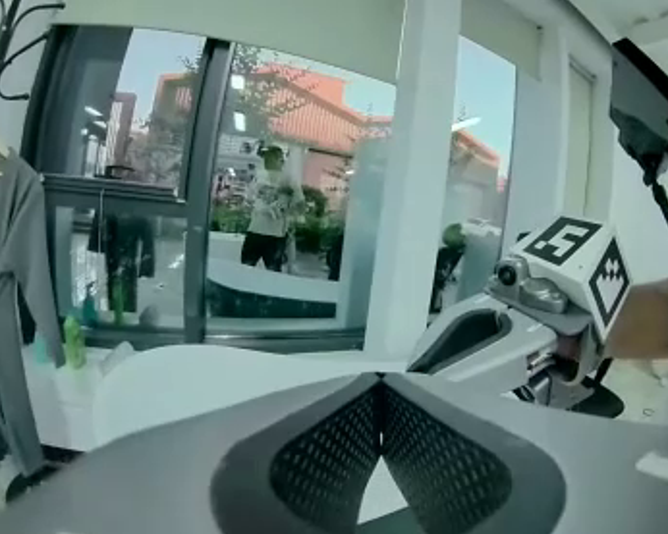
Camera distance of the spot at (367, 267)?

about 150.5 centimeters

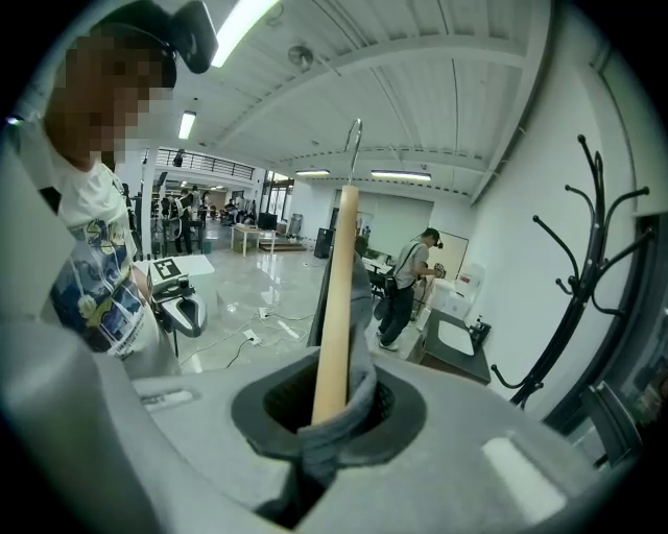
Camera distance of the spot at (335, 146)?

about 284.8 centimeters

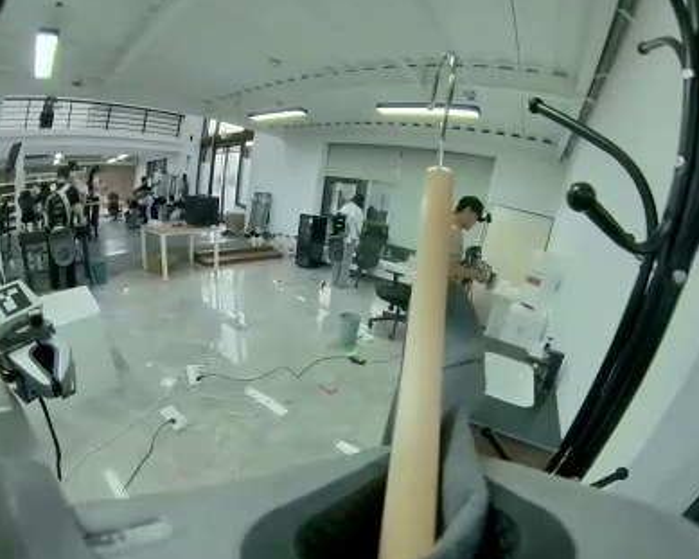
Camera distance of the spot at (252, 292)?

about 390.4 centimeters

